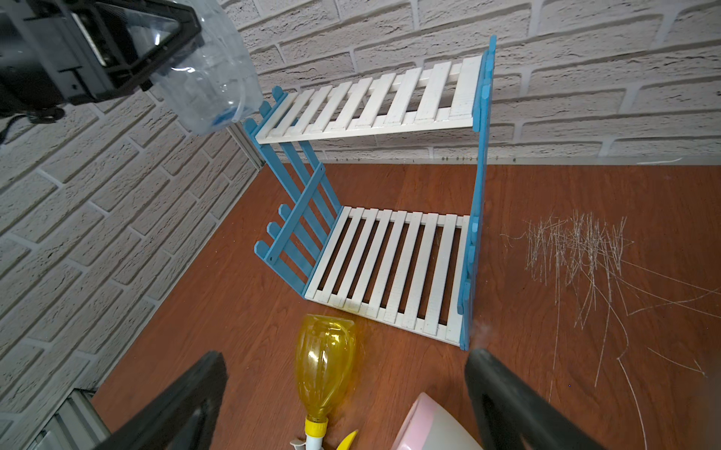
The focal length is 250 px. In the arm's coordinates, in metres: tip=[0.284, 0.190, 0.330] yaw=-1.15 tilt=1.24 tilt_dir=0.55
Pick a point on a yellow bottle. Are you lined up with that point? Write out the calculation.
Yellow bottle: at (326, 341)
Spot straight below the gripper: (429, 436)
Error right in the picture ≈ -0.123 m
Error up in the picture ≈ 0.102 m
Picture right, in the arm's axes = (cos(yaw), sin(yaw)) = (cos(-1.15), sin(-1.15)) = (0.408, -0.913)
Picture up, in the arm's axes = (-sin(yaw), cos(yaw)) = (0.913, 0.408)
Move = error right · picture right + error up · picture up = -0.123 · (0.408, -0.913) + 0.102 · (0.913, 0.408) = (0.043, 0.154) m
New position = tip + move = (0.284, 0.190) + (0.043, 0.154) = (0.327, 0.344) m
Length of the move = √(0.043² + 0.154²) = 0.160 m
Lined up (within 0.02 m)? 0.160 ≥ 0.02, so no
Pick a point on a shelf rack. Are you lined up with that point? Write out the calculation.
Shelf rack: at (354, 282)
Spot straight below the gripper: (429, 436)
Error right in the picture ≈ -0.103 m
Error up in the picture ≈ 0.221 m
Picture right, in the arm's axes = (cos(yaw), sin(yaw)) = (cos(-1.15), sin(-1.15)) = (0.408, -0.913)
Picture up, in the arm's axes = (-sin(yaw), cos(yaw)) = (0.913, 0.408)
Move = error right · picture right + error up · picture up = -0.103 · (0.408, -0.913) + 0.221 · (0.913, 0.408) = (0.160, 0.184) m
New position = tip + move = (0.284, 0.190) + (0.160, 0.184) = (0.444, 0.374) m
Length of the move = √(0.160² + 0.184²) = 0.244 m
Lined up (within 0.02 m)? 0.244 ≥ 0.02, so no
